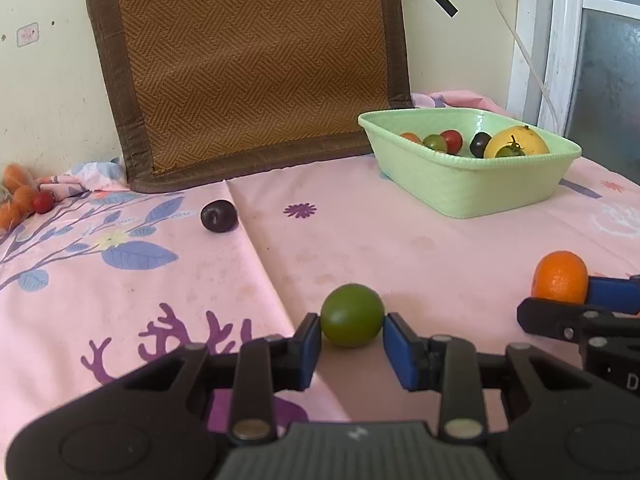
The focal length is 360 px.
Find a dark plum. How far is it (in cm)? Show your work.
Location: (218, 215)
Opposite edges: (215, 200), (223, 233)
Size in pixels = √((223 - 215)² + (233 - 200)²) = 34 px
Physical size ≈ 2.4 cm
Depth = focal length · physical size / size in pixels = 360 · 2.4 / 34 = 25.4 cm
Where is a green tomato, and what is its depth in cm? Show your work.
Location: (352, 315)
Opposite edges: (342, 347), (361, 284)
Size in pixels = √((361 - 342)² + (347 - 284)²) = 66 px
Physical size ≈ 2.9 cm
Depth = focal length · physical size / size in pixels = 360 · 2.9 / 66 = 15.8 cm
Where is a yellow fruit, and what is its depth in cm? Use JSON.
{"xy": [531, 139], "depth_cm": 27.5}
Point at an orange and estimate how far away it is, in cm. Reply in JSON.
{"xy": [559, 276], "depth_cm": 16.1}
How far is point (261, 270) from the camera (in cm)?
20.1
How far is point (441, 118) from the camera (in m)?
0.391
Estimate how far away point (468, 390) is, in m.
0.071
